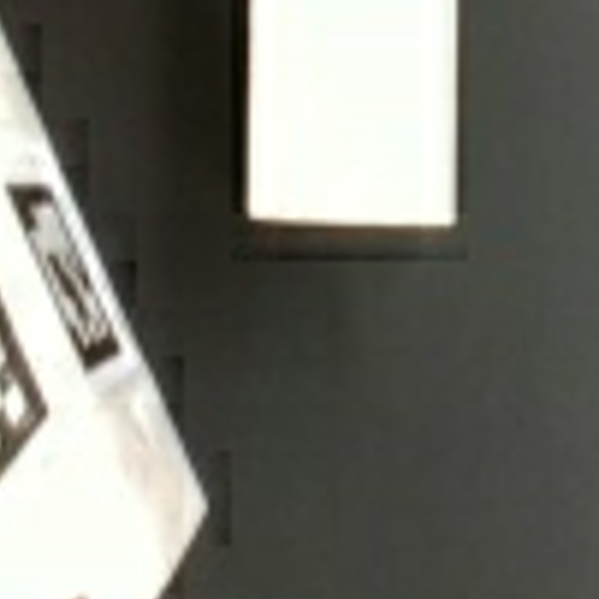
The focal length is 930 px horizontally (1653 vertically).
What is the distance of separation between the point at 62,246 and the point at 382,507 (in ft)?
0.194

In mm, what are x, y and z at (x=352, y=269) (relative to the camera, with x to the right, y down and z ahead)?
(9, -3, 167)

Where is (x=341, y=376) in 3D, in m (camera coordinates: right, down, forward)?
(0.007, 0.008, 0.168)

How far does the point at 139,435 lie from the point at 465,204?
2.34 inches

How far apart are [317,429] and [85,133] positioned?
5.0 cm

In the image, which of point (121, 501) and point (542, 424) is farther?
point (542, 424)

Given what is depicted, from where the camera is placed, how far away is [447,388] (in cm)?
16.6

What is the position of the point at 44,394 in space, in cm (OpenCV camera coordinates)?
(-3.6, 0.7, 14.2)

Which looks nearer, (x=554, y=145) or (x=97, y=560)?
(x=97, y=560)

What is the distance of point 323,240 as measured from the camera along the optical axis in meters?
0.167

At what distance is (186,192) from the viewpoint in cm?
16.9

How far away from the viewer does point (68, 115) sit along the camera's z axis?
0.170 metres

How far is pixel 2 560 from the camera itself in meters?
0.143

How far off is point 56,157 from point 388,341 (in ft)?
0.198

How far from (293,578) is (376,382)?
0.080 feet

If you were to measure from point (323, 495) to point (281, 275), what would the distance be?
0.076ft

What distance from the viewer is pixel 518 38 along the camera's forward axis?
0.163 m

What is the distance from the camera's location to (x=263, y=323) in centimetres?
16.8

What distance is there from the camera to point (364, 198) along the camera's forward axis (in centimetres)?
13.4

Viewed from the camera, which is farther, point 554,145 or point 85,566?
point 554,145

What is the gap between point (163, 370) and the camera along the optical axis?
170 mm
